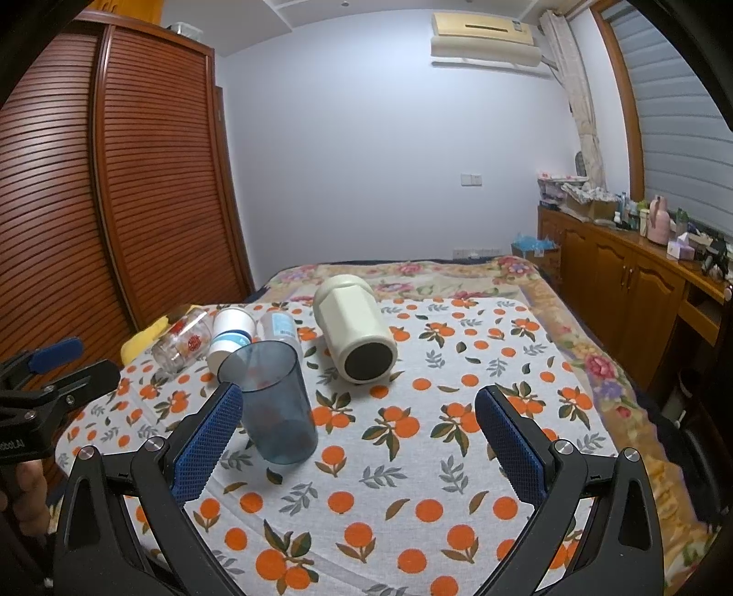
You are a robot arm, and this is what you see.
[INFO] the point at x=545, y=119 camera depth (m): 1.574
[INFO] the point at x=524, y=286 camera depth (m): 1.076
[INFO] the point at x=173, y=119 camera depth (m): 0.813
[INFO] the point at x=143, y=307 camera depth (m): 0.781
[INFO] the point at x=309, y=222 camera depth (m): 2.296
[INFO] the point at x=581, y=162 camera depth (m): 1.550
